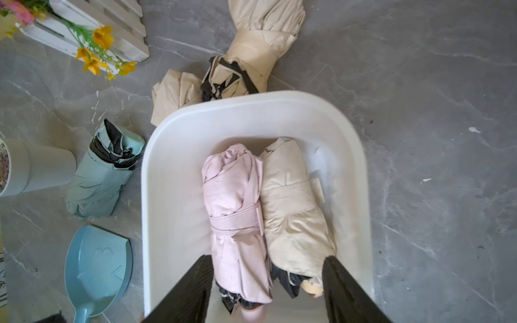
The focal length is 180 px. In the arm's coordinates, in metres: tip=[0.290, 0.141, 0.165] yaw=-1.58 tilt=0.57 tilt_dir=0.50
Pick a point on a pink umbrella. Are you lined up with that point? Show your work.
Pink umbrella: at (235, 201)
Where the gripper would land: (293, 217)
Gap right in the image ≈ -0.055 m
Gap up in the image ≈ 0.015 m
Image right, in the arm's axes = (cos(yaw), sin(yaw)) = (cos(-1.58), sin(-1.58)) = (-0.009, -1.000)
Image up, in the arm's axes = (-sin(yaw), cos(yaw)) = (1.000, -0.009)
Move = gap right * image right + gap up * image up = -0.055 * (-0.009, -1.000) + 0.015 * (1.000, -0.009) = (0.015, 0.055) m
Goal = tip + move = (0.290, 0.141) + (0.015, 0.055) = (0.305, 0.196) m
Distance to move = sqrt(0.015^2 + 0.055^2) = 0.057 m
Lined up (within 0.02 m)? 0.057 >= 0.02, so no
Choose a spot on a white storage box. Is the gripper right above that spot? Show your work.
White storage box: at (252, 103)
Where the gripper would land: (293, 217)
Gap right in the image ≈ -0.019 m
Gap up in the image ≈ 0.090 m
Image right, in the arm's axes = (cos(yaw), sin(yaw)) = (cos(-1.58), sin(-1.58)) = (-0.009, -1.000)
Image up, in the arm's axes = (-sin(yaw), cos(yaw)) = (1.000, -0.009)
Move = gap right * image right + gap up * image up = -0.019 * (-0.009, -1.000) + 0.090 * (1.000, -0.009) = (0.090, 0.018) m
Goal = tip + move = (0.290, 0.141) + (0.090, 0.018) = (0.380, 0.159) m
Distance to move = sqrt(0.090^2 + 0.018^2) = 0.092 m
Lined up (within 0.02 m)? 0.092 >= 0.02, so no
